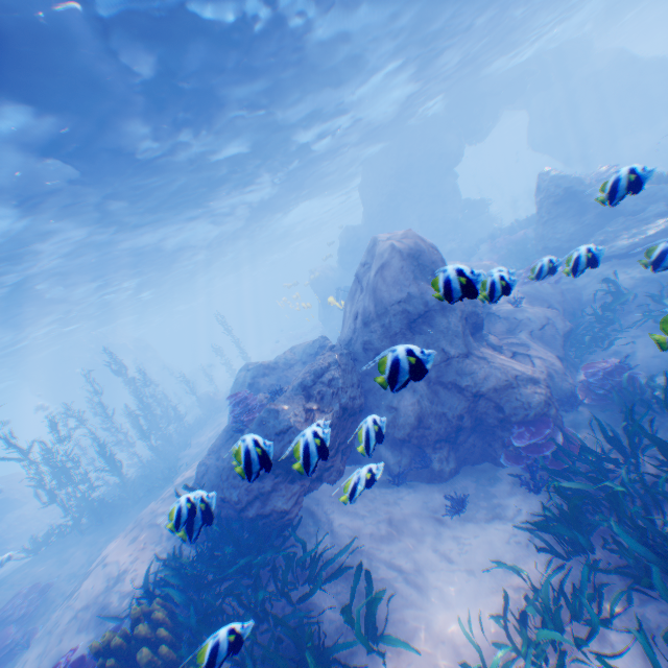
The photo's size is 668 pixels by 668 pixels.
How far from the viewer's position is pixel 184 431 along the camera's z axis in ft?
81.4

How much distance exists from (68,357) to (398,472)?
4138cm

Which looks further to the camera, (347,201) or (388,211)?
(347,201)

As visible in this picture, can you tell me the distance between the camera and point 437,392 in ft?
26.2

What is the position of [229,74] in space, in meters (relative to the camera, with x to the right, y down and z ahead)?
(-3.48, -8.61, 11.09)

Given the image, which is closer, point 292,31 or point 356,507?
point 356,507

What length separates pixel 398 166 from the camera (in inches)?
1160

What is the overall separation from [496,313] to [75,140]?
46.4 feet

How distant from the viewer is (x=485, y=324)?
402 inches

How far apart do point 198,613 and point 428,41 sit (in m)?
22.7

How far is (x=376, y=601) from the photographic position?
15.8 feet

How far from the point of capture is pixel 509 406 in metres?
7.32

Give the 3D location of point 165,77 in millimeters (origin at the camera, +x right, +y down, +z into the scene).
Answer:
(-4964, -7546, 9836)

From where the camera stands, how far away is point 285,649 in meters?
5.25

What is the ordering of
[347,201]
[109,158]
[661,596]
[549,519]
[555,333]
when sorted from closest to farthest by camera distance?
1. [661,596]
2. [549,519]
3. [555,333]
4. [109,158]
5. [347,201]

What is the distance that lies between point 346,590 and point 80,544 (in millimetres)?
14770

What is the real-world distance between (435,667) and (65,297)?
27723 mm

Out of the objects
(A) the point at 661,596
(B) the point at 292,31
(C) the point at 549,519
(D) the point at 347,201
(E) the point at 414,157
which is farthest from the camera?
(D) the point at 347,201

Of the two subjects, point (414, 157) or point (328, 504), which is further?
point (414, 157)

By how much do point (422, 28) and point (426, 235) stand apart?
17556 mm

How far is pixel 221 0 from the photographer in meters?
8.49

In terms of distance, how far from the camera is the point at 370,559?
21.0ft

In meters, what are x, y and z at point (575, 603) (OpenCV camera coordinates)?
(3.24, 3.62, 4.48)
